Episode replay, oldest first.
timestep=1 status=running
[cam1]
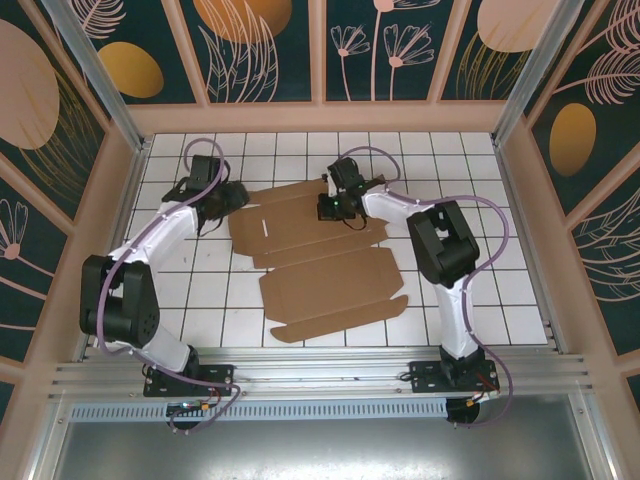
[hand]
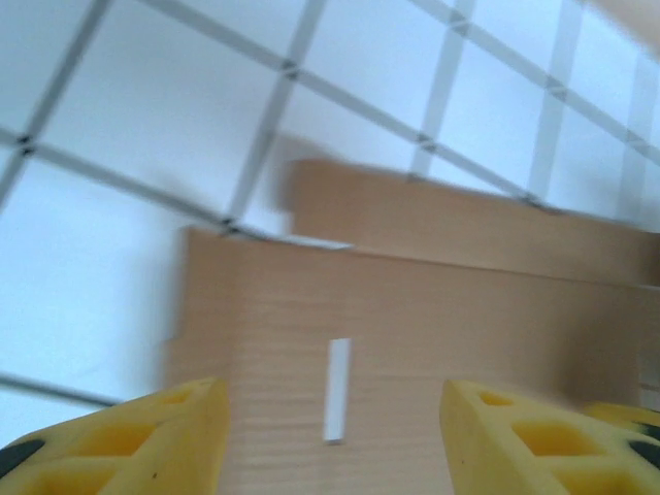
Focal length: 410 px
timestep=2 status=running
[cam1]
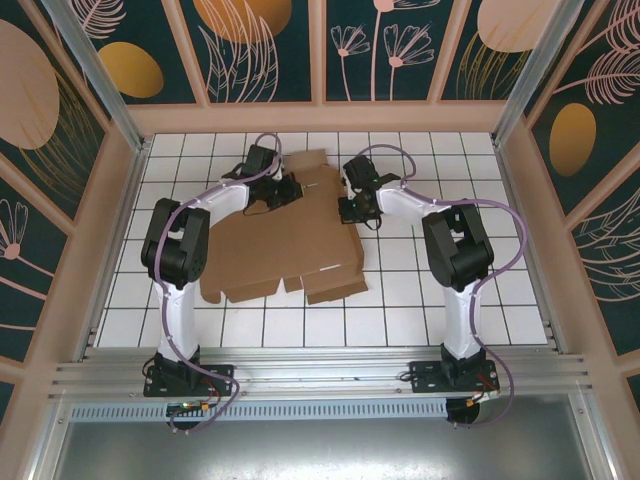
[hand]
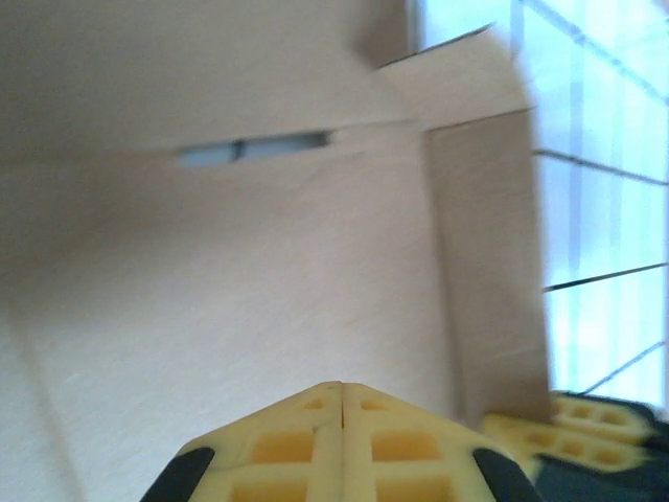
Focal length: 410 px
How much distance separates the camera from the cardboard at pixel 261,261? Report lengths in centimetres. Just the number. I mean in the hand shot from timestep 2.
15.4
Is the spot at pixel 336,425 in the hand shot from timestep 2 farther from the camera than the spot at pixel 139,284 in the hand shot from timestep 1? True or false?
False.
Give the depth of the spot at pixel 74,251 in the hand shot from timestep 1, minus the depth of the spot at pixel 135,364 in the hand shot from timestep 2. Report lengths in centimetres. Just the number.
6.2
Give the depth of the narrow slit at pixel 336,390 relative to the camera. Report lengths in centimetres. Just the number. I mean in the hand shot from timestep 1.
22.9
